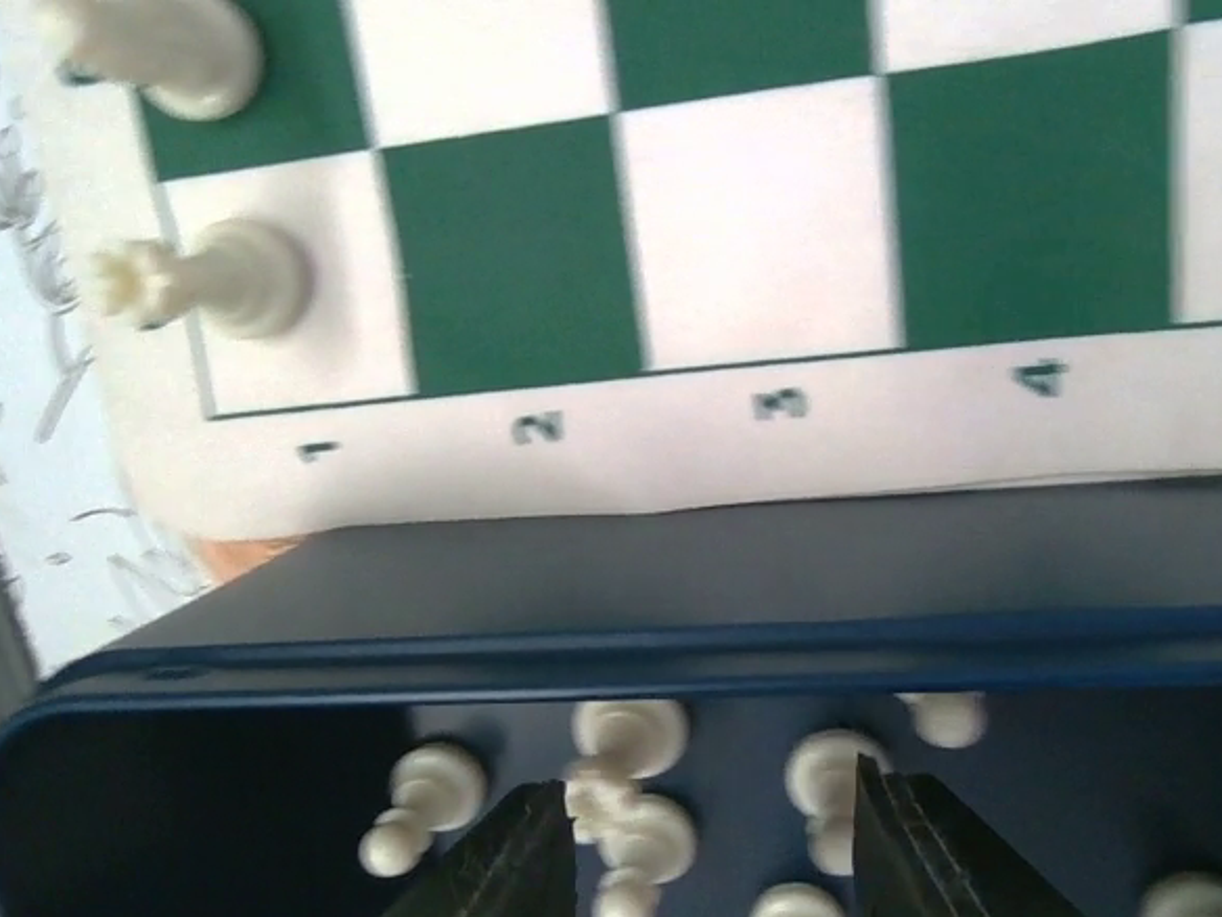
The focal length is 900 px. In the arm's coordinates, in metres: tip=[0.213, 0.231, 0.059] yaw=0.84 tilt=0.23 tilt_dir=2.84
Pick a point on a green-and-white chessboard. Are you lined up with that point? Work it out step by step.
Green-and-white chessboard: at (756, 250)
Spot straight below the gripper: (766, 650)
Offset right in the image ≈ 0.000 m
Offset up in the image ≈ 0.062 m
Image right, in the arm's axes = (cos(yaw), sin(yaw)) = (cos(0.84), sin(0.84)) = (0.667, 0.745)
Image up, in the arm's axes = (-sin(yaw), cos(yaw)) = (-0.745, 0.667)
Move = offset right * image right + offset up * image up = 0.000 * (0.667, 0.745) + 0.062 * (-0.745, 0.667) = (-0.046, 0.041) m
Goal = tip + move = (0.213, 0.231) + (-0.046, 0.041) = (0.167, 0.272) m
Length of the move = sqrt((-0.046)^2 + 0.041^2) = 0.062 m
Lined up (within 0.02 m)? 0.062 >= 0.02, so no
